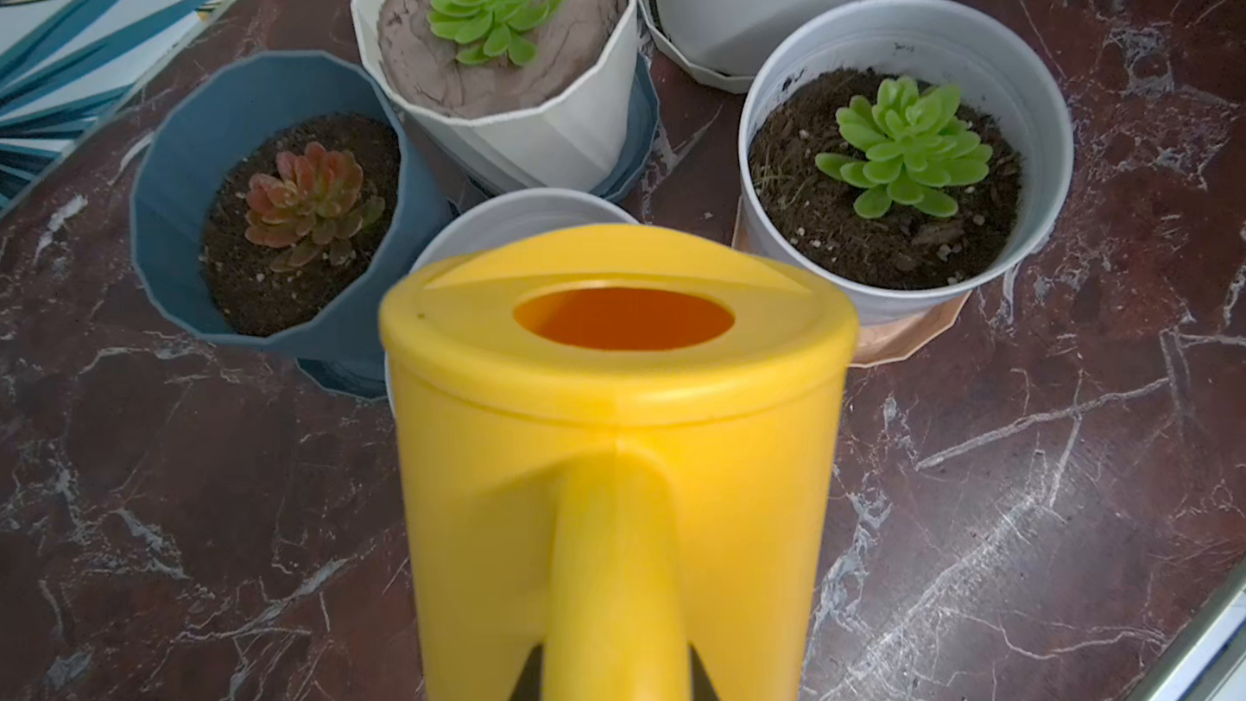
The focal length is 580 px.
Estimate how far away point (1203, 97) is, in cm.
35.1
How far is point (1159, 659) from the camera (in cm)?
29.9
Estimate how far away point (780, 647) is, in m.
0.110
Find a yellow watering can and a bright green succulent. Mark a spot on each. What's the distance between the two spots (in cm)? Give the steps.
Yellow watering can: pixel (619, 366), depth ~ 8.3 cm
Bright green succulent: pixel (486, 6), depth ~ 27.1 cm
Gap in the image plane ~ 16.0 cm
Depth gap = 27.1 - 8.3 = 18.8 cm
Distance = sqrt(gap in the image plane**2 + depth gap**2) = sqrt(16.0**2 + 18.8**2) = 24.7 cm
